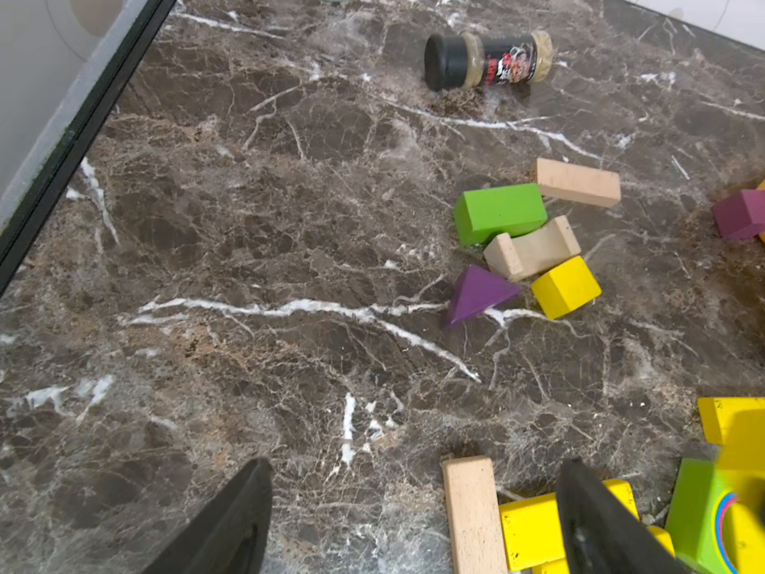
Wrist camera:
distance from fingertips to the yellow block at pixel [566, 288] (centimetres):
20.0
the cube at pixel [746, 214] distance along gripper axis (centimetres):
23.6
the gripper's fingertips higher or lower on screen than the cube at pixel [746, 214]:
lower
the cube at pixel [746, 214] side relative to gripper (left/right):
right
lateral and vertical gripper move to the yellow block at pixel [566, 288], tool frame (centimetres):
10.7 right and 4.1 down
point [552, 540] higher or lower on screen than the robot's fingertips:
lower
